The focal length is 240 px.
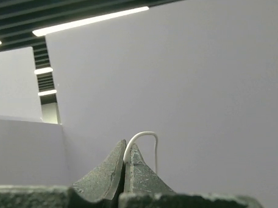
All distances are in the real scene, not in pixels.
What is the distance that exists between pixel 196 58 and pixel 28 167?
1.970 feet

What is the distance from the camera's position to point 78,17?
9.625 feet

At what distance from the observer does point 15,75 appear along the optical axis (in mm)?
955

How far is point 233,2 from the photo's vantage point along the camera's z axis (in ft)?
2.584

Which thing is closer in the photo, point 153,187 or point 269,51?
point 153,187

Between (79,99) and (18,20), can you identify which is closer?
(79,99)

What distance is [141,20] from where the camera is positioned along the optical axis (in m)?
0.819

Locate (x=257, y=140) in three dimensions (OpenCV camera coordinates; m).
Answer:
(0.362, 0.113, 0.724)

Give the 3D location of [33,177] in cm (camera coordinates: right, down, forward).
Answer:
(-29.0, 20.4, 64.3)

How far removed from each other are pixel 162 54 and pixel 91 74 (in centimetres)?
24.7

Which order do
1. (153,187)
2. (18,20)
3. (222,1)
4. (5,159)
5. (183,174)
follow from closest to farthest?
(153,187) → (5,159) → (183,174) → (222,1) → (18,20)

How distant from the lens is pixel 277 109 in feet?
2.397

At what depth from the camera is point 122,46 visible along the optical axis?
81.8cm

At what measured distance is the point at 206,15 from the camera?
794 millimetres

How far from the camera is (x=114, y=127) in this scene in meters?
0.786

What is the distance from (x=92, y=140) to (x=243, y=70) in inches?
21.15

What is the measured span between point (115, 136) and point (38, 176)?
25.7 cm

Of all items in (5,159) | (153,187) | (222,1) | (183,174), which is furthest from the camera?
(222,1)

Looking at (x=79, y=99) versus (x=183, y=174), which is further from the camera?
(x=79, y=99)

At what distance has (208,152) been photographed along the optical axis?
737 millimetres

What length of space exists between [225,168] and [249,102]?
21.8cm

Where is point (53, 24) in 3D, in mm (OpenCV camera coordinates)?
(-1020, -952, 2910)

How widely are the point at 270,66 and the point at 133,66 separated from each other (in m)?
0.434
